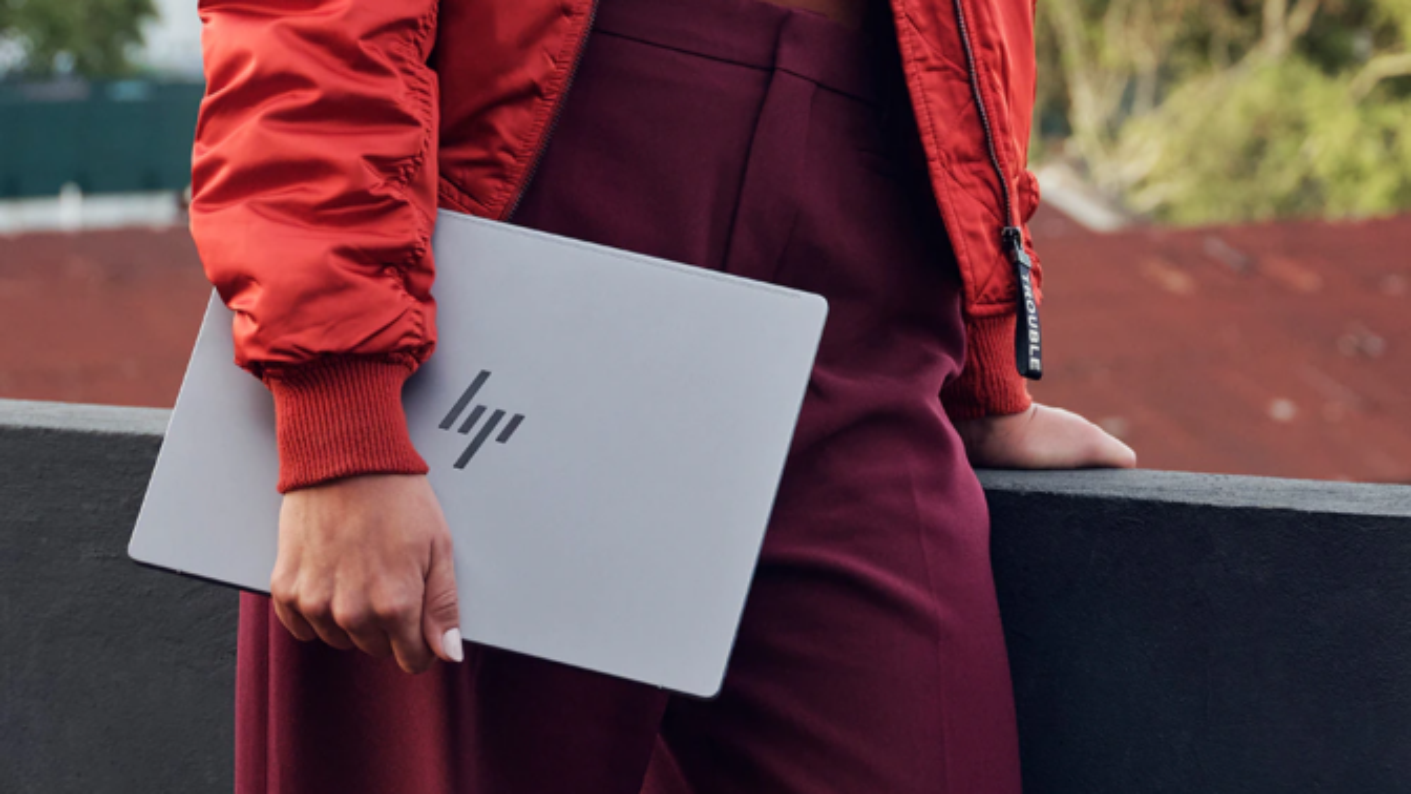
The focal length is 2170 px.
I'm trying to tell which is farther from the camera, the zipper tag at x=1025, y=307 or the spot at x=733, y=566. the zipper tag at x=1025, y=307
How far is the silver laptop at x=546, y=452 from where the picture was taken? 1097 mm
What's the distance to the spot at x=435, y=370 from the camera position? 1106 mm
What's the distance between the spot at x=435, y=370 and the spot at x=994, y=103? 336 mm
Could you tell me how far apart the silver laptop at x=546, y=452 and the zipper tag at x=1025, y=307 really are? 307 mm
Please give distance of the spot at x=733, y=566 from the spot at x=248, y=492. 249 mm
